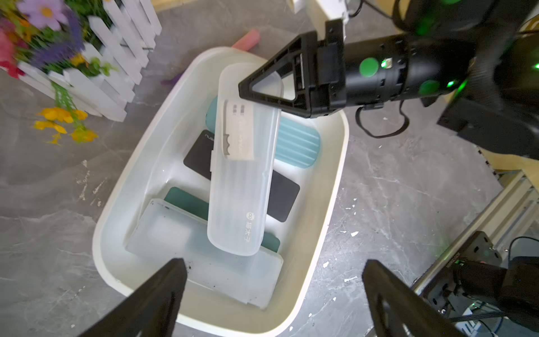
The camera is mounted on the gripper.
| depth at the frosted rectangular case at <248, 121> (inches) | 8.3 |
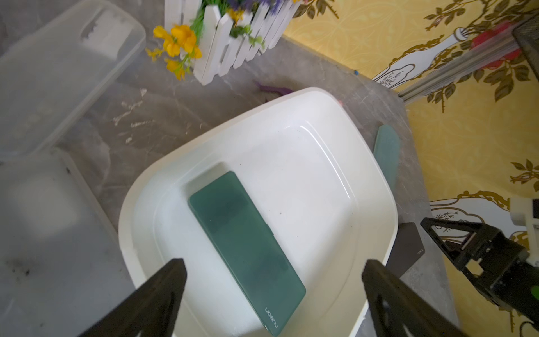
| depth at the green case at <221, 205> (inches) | 9.7 |
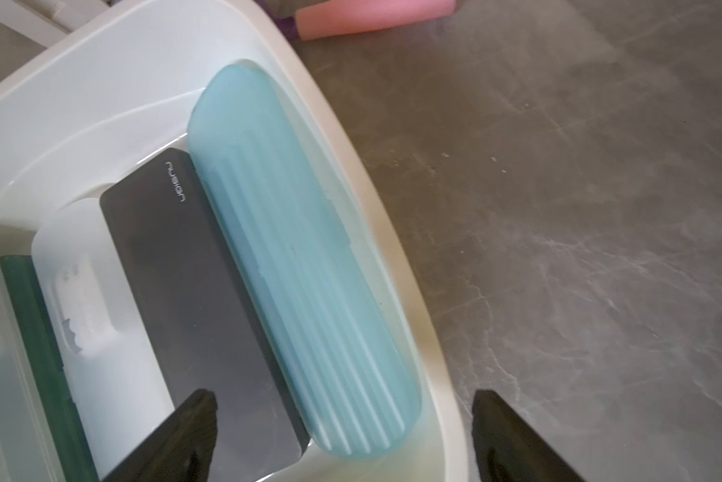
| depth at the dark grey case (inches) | 8.0 |
